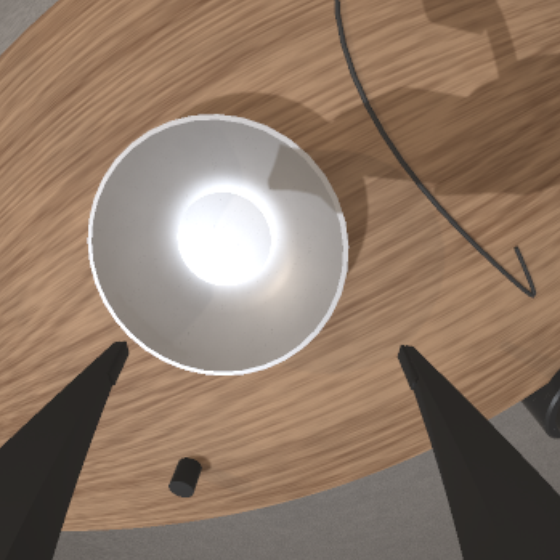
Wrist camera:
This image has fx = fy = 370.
Input: How far does the TCP still need to travel forward to reach the level of the bowl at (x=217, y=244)?
Output: 13 centimetres more.
Input: lateral delta fingertips to the cylinder
Output: It's 7 centimetres to the left.
Input: Lateral offset direction of the bowl relative to the TCP: left or right?
Output: Going by the photo, left.
Input: How far is the surface at (x=347, y=111) from the end effector fingertips?
Output: 17 centimetres in a straight line.
Input: To get the tool pointing straight at the surface at (x=76, y=125), which way do I go and by how much?
Output: Shift 14 centimetres to the left and 7 centimetres up.
Input: You're looking through the wrist camera. How would you move to aim straight at the surface at (x=262, y=105)?
Output: Correction is 0 centimetres to the left and 7 centimetres up.
Input: What advance is still needed to bring the fingertips level with the cylinder?
Output: Something like 7 centimetres.
